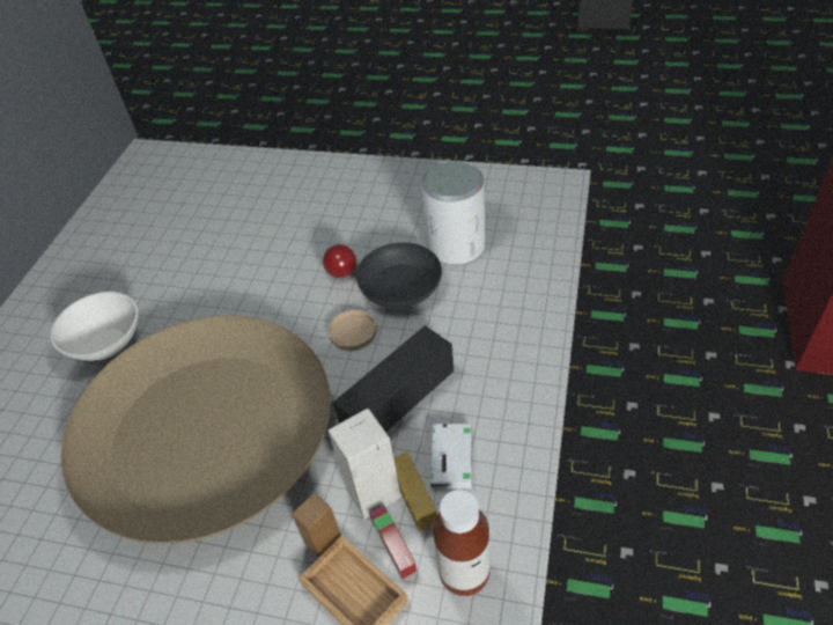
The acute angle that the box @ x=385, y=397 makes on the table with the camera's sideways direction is 46 degrees.
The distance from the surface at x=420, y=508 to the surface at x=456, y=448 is 8.0 cm.
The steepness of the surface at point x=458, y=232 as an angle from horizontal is 90 degrees.
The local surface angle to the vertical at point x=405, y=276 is 90 degrees.
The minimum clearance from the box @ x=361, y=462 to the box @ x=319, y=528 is 2.7 cm.
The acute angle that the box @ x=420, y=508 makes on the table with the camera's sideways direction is 67 degrees.
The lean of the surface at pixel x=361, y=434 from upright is 90 degrees.
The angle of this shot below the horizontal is 48 degrees.
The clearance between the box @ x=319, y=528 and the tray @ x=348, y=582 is 0.4 cm.
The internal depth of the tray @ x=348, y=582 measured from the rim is 1.0 cm.
